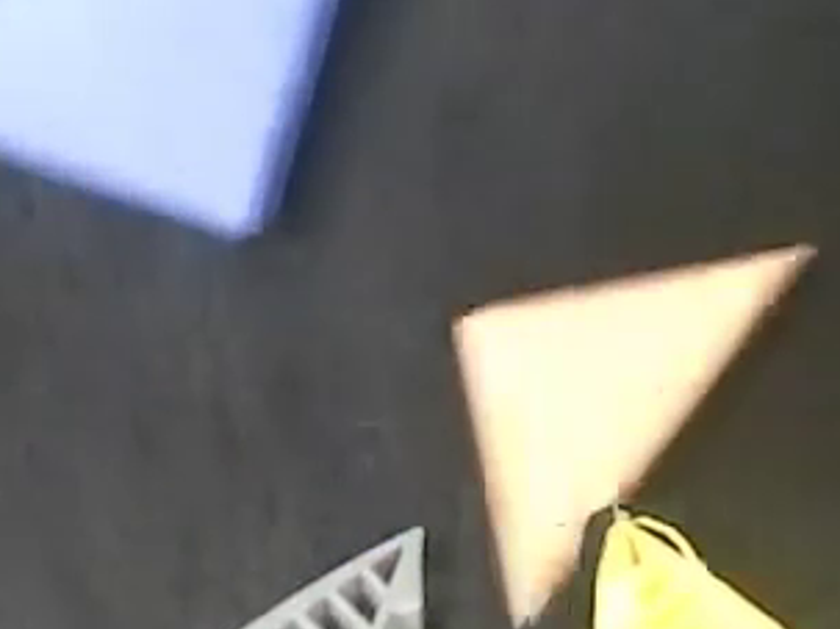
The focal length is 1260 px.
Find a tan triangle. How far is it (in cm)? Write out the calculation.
Pixel: (614, 381)
Opposite edges: (491, 305), (670, 441)
Size in the image = √((670 − 491)² + (441 − 305)²) = 225 px
Real size ≈ 2.6 cm
Distance from the camera = focal length × real size ÷ size in the image = 1260 × 2.6 ÷ 225 = 14.6 cm
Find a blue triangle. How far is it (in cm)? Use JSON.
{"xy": [145, 6], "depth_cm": 14.0}
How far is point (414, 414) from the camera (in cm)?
14.6
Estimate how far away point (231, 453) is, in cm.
14.9
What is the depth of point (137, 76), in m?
0.141
